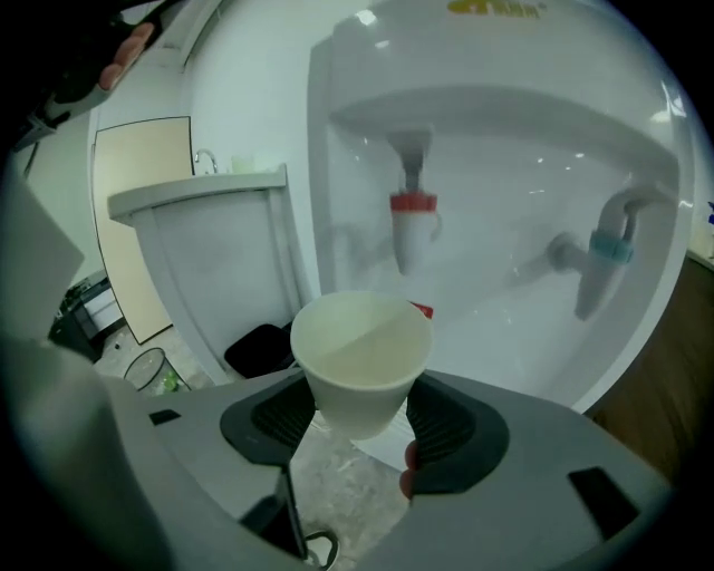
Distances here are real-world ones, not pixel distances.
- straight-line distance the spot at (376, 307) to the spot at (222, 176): 515mm.
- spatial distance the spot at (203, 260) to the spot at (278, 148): 436mm.
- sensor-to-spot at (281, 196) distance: 513mm.
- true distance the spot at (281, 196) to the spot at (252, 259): 235mm.
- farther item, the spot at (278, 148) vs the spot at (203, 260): The spot at (278, 148).
